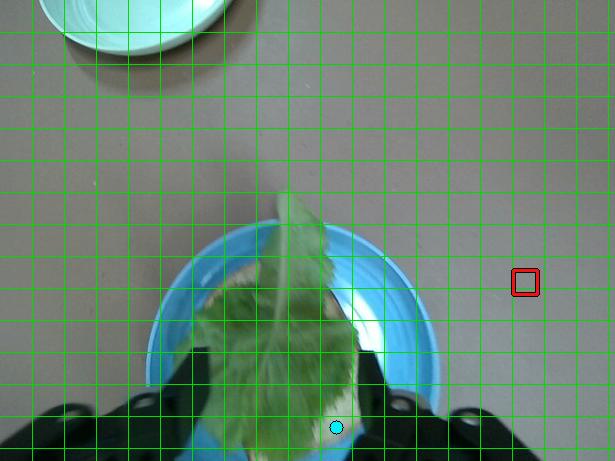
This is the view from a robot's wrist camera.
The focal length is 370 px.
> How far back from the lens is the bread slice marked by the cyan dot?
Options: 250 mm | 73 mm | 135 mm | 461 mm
250 mm
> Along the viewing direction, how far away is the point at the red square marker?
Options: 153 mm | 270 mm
270 mm
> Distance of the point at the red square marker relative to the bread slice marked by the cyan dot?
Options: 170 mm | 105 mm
170 mm
